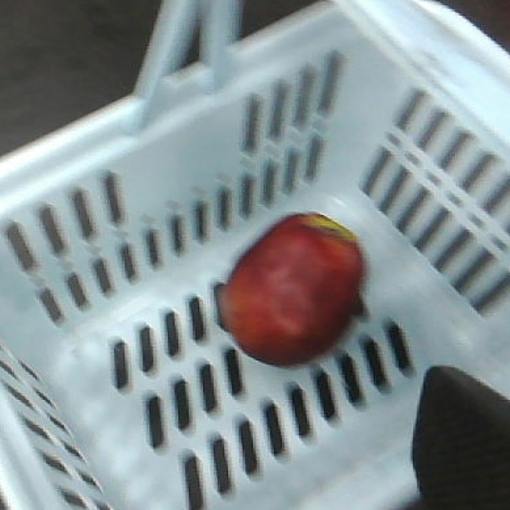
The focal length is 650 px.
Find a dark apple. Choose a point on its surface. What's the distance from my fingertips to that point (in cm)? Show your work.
Where the fingertips would meet: pixel (184, 415), depth ≈ 12.0 cm
Dark apple: pixel (291, 293), depth ≈ 33.0 cm
Ahead = object depth − fingertip depth = 33.0 − 12.0 = 21.0 cm
Right of the fingertips ≈ 5.5 cm
Down from the fingertips ≈ -1.0 cm
Straight-line distance = √(ahead² + right² + down²) = √(21.0² + 5.5² + (-1.0)²) = 21.7 cm
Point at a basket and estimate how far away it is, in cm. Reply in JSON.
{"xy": [157, 458], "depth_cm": 36.3}
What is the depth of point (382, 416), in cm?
37.9
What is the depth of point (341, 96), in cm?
33.4
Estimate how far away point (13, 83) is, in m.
0.506
